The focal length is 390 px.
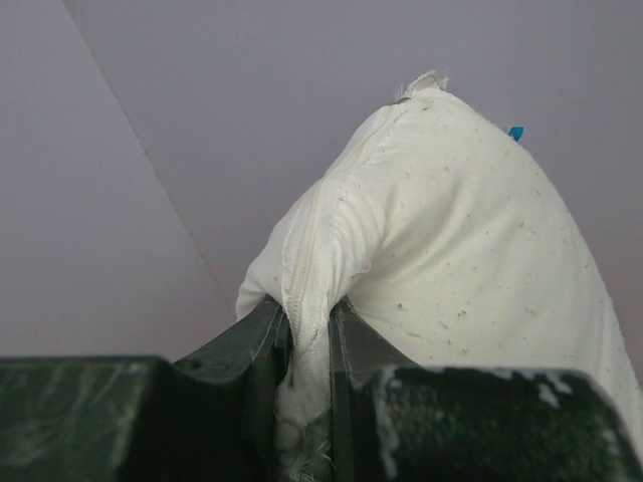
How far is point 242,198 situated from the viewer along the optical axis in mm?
465

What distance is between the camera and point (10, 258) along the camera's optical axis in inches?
11.96

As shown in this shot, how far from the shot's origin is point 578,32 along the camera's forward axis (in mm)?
319

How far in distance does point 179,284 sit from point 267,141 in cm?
22.0

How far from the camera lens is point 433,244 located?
6.44 inches

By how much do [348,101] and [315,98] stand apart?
0.031 metres

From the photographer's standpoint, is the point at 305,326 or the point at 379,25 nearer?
the point at 305,326

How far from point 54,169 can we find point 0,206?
56mm

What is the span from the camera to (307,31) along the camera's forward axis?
33.5cm

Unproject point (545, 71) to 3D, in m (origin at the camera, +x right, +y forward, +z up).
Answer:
(0.192, 0.341, 0.152)

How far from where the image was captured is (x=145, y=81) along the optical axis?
15.00 inches

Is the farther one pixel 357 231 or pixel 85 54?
pixel 85 54

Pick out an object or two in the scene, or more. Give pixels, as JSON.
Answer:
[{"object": "pillow", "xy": [452, 231]}, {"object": "small blue tag", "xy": [515, 133]}]

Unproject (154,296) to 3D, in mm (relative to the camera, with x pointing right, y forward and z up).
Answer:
(-199, 453, -60)

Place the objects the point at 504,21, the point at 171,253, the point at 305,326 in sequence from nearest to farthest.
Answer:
the point at 305,326 < the point at 504,21 < the point at 171,253

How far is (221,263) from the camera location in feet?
1.784

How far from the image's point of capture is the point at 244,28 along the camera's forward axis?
338 millimetres

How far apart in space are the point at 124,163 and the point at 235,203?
12.6 cm
